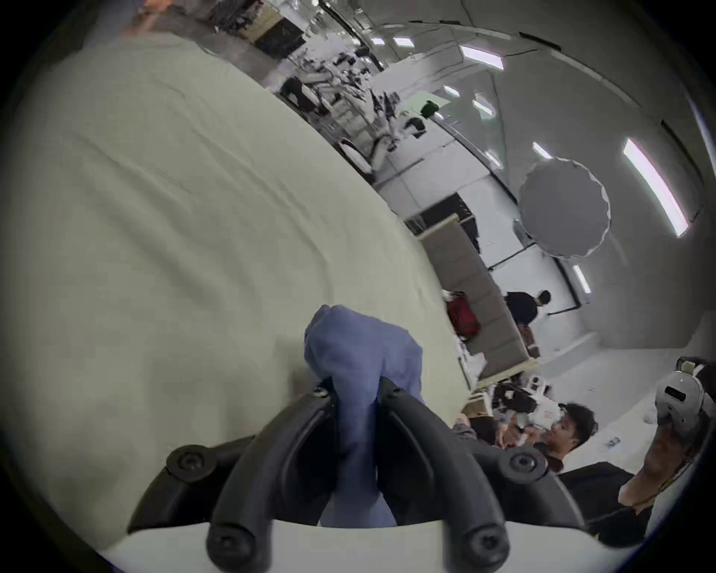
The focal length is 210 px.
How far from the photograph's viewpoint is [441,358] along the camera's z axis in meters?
0.642

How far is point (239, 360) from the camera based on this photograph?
149mm

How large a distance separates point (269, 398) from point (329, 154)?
2.718 ft

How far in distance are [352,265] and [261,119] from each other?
0.438 metres

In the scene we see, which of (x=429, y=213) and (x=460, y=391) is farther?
(x=429, y=213)

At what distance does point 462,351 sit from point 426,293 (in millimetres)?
436

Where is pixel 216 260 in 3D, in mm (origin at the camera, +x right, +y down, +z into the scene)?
(-133, -25, 170)

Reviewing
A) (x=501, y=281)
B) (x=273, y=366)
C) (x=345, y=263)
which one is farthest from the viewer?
(x=501, y=281)

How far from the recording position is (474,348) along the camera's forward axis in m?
1.153

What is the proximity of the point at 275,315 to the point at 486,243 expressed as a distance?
7.213m

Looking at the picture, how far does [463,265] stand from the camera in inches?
52.61

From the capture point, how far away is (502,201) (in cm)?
575.4

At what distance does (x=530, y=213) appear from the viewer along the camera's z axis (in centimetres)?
128.5

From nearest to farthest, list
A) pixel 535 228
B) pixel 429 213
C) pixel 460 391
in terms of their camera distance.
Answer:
pixel 460 391, pixel 535 228, pixel 429 213

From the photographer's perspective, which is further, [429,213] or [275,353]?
[429,213]

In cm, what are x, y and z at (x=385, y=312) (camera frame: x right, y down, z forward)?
(5.6, 5.2, 43.2)

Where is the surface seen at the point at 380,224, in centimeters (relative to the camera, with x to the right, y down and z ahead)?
(8.7, -24.1, 78.3)

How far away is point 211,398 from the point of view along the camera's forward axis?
0.374 ft

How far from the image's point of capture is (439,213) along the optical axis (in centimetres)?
438.5

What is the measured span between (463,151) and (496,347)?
10.150ft

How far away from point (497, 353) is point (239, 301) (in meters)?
1.352

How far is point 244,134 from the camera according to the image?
0.964 feet
